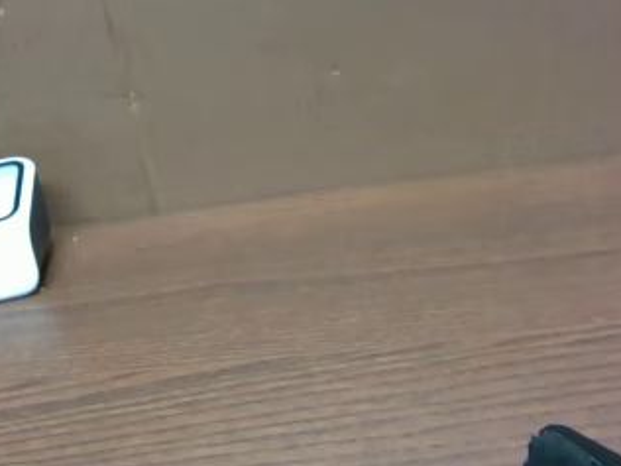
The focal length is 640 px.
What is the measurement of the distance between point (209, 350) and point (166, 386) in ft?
0.134

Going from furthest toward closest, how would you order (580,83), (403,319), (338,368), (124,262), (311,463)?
(580,83) → (124,262) → (403,319) → (338,368) → (311,463)

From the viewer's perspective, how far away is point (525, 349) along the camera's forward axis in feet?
1.279

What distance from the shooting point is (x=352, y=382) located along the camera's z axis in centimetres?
37.9

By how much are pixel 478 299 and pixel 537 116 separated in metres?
0.247

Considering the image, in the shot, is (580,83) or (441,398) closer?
(441,398)

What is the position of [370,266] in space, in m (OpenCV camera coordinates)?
(0.043, 0.025, 0.495)

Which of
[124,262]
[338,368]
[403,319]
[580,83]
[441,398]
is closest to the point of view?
[441,398]

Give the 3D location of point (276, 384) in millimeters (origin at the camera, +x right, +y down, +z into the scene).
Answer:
(-22, 90, 384)

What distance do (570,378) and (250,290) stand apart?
22.3cm

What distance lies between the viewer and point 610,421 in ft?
1.100

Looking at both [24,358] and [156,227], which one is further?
[156,227]

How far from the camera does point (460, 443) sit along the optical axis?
332mm

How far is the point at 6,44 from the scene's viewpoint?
56.4 centimetres

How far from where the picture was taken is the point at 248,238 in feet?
1.838

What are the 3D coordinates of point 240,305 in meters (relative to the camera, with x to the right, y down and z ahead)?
(-0.052, 0.053, 0.466)

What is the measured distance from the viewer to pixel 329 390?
37.4cm

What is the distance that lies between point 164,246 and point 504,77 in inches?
13.39

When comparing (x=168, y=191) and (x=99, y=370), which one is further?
(x=168, y=191)

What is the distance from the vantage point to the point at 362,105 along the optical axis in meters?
0.601

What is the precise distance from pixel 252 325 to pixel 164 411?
0.094 metres

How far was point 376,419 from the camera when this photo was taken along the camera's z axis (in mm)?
350

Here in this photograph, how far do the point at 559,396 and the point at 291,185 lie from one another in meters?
0.343
